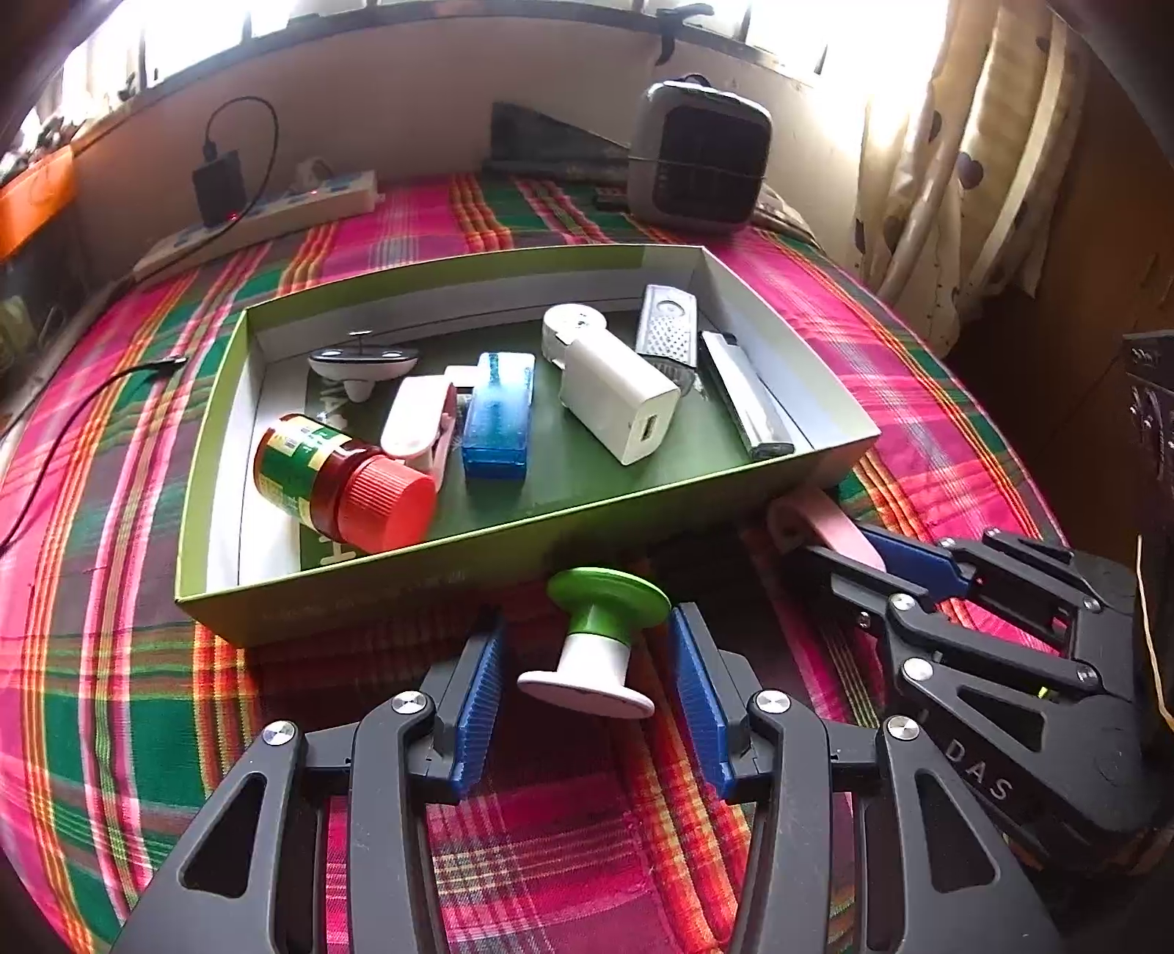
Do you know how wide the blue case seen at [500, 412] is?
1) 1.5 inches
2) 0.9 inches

2)

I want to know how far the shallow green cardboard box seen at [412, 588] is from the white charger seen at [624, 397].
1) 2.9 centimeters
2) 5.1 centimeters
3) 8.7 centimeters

3)

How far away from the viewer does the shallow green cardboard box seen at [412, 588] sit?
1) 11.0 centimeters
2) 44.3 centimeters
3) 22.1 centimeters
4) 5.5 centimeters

1)

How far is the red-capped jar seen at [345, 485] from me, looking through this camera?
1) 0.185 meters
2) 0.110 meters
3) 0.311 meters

2)

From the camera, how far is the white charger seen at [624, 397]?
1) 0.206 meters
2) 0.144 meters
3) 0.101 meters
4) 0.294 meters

2)

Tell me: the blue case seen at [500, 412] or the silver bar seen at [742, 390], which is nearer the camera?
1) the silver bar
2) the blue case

2)

